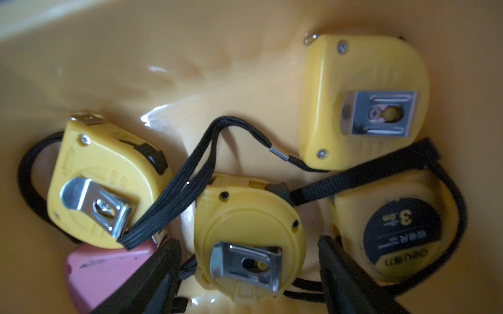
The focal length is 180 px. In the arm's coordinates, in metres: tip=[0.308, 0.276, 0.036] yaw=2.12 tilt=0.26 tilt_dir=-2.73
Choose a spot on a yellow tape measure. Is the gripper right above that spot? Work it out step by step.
Yellow tape measure: at (244, 212)
Going straight down, the gripper lands at: (249, 253)
Gap right in the image ~ -0.003 m
Gap up in the image ~ 0.026 m
Image right, in the arm's axes = (cos(yaw), sin(yaw)) = (cos(2.12), sin(2.12)) = (-0.522, 0.853)
Image up, in the arm's axes = (-sin(yaw), cos(yaw)) = (-0.853, -0.522)
Move = gap right * image right + gap up * image up = -0.003 * (-0.522, 0.853) + 0.026 * (-0.853, -0.522) = (-0.021, -0.016) m
Target = tip + move = (0.308, 0.276) + (-0.021, -0.016) = (0.287, 0.260) m
Length of the move = sqrt((-0.021)**2 + (-0.016)**2) = 0.026 m
Lined up (within 0.02 m)? 0.026 >= 0.02, so no
